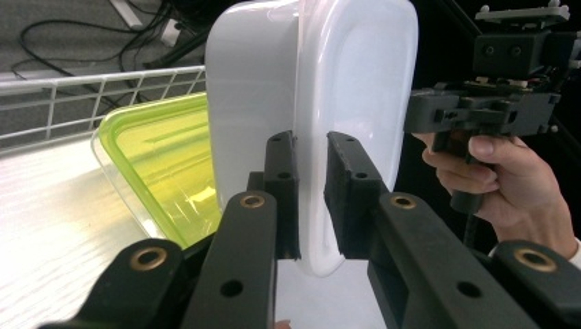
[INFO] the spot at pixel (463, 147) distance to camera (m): 0.228
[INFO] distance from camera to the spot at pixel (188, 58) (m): 1.588
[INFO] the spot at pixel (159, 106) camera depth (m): 0.195
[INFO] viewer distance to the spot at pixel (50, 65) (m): 1.136
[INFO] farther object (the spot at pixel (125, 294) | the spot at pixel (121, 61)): spot at pixel (121, 61)
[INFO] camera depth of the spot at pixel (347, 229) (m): 0.085
